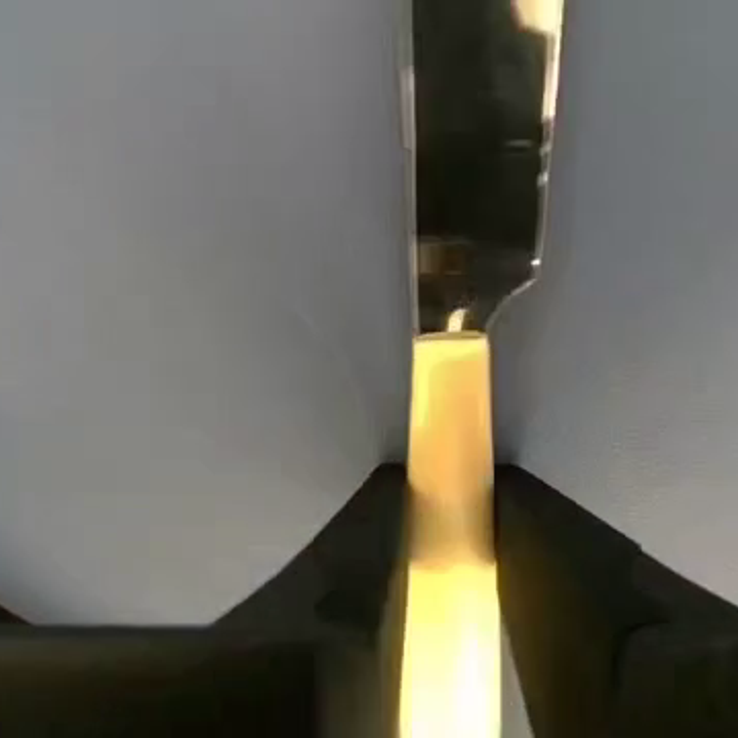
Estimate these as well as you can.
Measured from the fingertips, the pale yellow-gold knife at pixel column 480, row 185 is 54 millimetres away.
